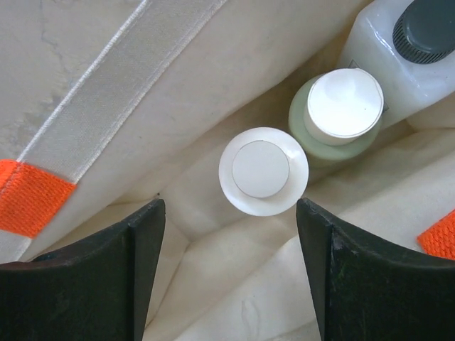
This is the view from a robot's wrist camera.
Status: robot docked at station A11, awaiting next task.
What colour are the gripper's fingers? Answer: The gripper's fingers are black.
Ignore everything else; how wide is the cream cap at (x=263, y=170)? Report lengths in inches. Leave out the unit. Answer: 2.7
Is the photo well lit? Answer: Yes, the scene is bright enough to see the objects clearly.
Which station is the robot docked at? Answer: The robot is docked at station A11.
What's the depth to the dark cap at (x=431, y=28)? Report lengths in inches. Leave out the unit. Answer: 6.0
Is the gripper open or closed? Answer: The gripper is open, with a gap between its fingers.
